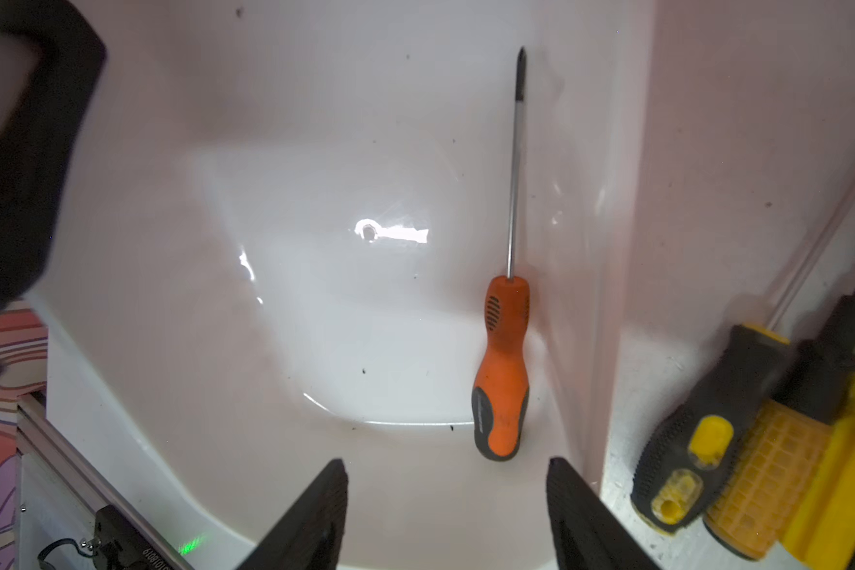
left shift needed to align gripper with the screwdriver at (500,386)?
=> No
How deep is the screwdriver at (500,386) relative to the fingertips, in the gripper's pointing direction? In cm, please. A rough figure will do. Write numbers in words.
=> Five centimetres
